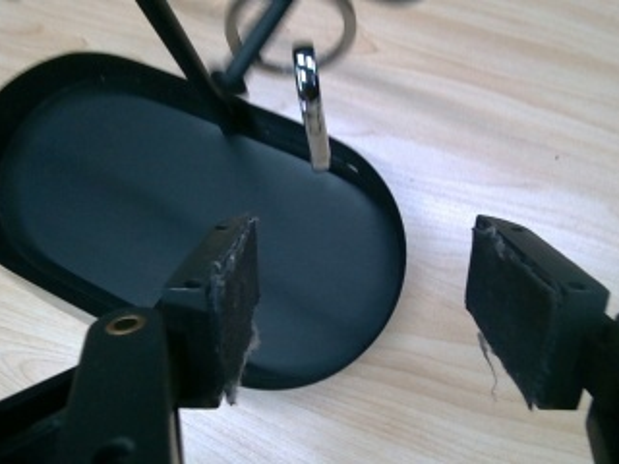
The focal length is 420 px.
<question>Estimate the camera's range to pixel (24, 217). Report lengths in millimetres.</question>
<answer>298 millimetres or so.</answer>
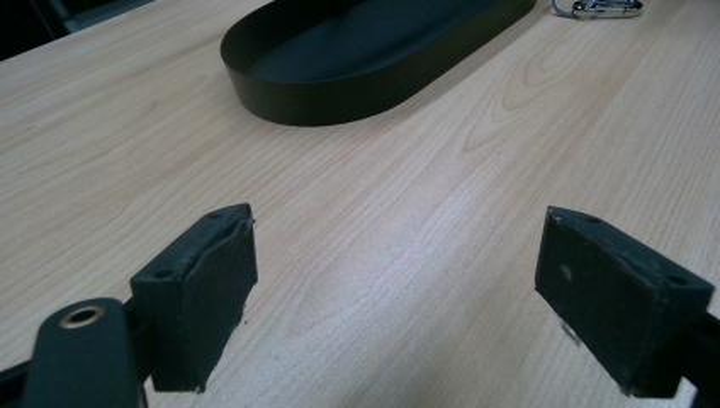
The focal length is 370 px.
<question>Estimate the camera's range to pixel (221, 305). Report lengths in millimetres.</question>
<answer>79 millimetres or so.</answer>
